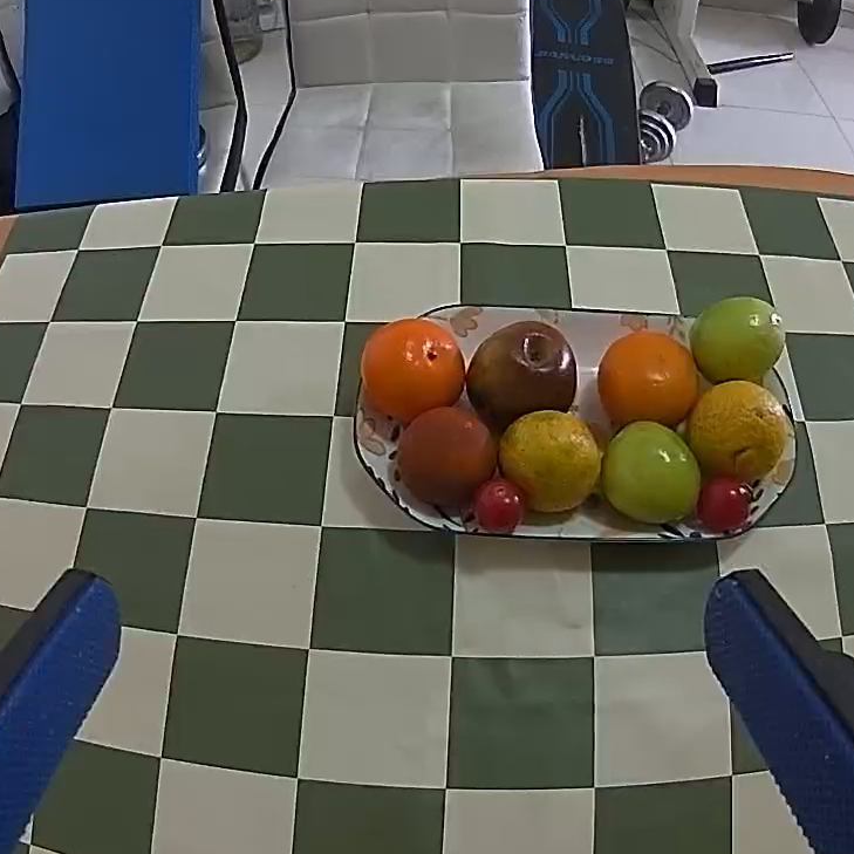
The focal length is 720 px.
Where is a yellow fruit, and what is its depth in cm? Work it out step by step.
Location: (550, 450)
Edges: (521, 417), (583, 501)
Size in the image = sqrt((583 - 521)^2 + (501 - 417)^2) = 104 px
Real size: about 5.7 cm
Depth = focal length * real size / size in the image = 720 * 5.7 / 104 = 39.5 cm
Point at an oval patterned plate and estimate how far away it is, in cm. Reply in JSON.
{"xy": [588, 328], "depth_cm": 46.2}
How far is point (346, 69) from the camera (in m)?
1.127
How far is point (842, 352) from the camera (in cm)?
46.7
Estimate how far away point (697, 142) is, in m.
1.676
